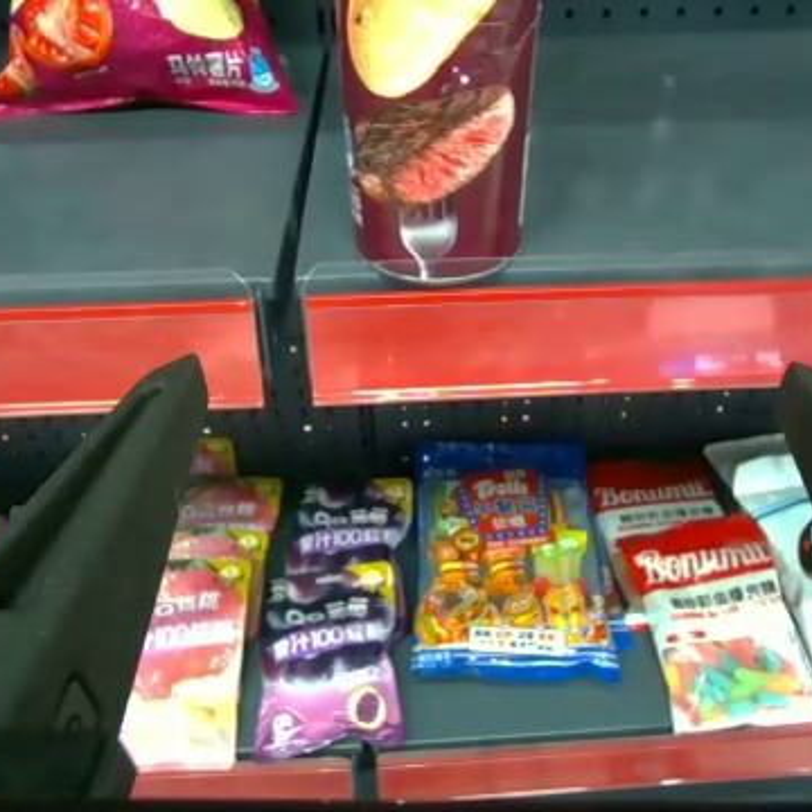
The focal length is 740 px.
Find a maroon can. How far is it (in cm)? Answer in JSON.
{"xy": [438, 55], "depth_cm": 21.5}
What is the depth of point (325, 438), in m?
0.71
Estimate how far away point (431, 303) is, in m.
0.27
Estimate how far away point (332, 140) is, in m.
0.36
